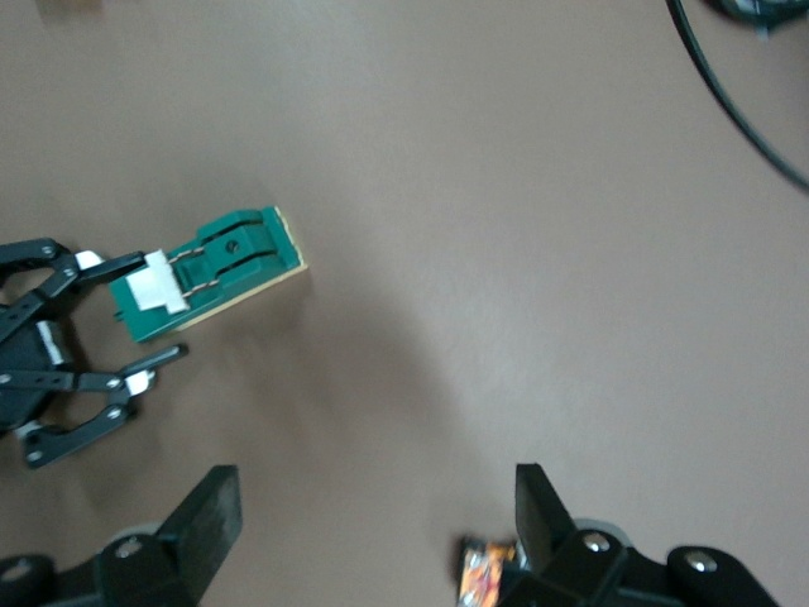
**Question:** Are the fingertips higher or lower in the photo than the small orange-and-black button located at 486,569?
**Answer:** higher

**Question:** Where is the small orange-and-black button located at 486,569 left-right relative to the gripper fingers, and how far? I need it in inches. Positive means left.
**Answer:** -2.4

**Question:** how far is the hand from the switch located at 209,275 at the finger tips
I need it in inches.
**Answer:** 7.9

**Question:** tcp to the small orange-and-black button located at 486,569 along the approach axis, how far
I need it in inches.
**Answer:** 4.9

